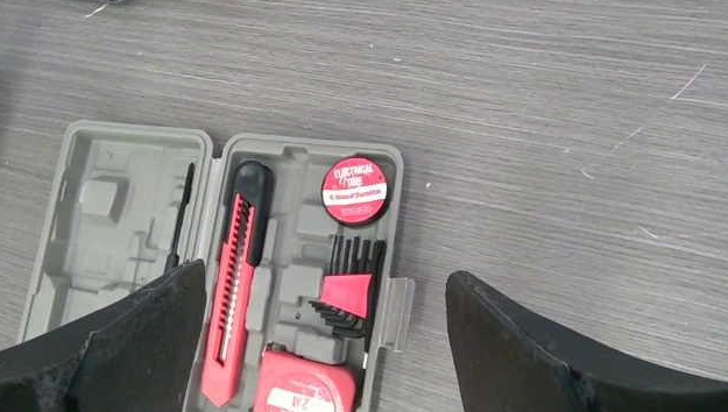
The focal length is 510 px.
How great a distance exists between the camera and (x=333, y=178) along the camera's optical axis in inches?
12.69

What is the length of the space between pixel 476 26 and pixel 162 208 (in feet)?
0.83

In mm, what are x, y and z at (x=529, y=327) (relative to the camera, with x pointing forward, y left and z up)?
(98, -32, -23)

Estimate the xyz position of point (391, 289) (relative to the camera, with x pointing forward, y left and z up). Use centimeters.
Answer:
(29.8, -1.6, -4.9)

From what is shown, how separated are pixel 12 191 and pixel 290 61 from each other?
24.9cm

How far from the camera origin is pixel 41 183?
0.38m

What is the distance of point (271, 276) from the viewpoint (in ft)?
1.06

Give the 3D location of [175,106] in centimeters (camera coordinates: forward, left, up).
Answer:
(37.6, 14.3, 7.6)

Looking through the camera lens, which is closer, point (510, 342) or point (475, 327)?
point (510, 342)

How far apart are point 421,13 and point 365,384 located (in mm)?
250

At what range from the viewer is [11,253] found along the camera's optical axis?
14.82 inches

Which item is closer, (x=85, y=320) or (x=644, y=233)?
(x=85, y=320)

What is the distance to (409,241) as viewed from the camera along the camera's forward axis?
12.85 inches

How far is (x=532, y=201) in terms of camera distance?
31.8 centimetres

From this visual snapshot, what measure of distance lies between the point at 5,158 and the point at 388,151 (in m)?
0.32

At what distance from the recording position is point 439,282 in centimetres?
31.9

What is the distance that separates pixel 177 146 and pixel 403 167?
0.17 m

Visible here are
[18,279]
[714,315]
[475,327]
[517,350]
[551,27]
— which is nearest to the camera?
[517,350]

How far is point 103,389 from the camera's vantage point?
0.267 feet

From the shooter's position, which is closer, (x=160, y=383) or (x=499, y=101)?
(x=160, y=383)

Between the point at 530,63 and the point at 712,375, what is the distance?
211mm

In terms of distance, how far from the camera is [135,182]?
36.3 centimetres

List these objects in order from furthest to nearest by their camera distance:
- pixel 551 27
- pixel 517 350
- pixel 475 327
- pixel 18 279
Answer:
pixel 18 279 > pixel 551 27 > pixel 475 327 > pixel 517 350
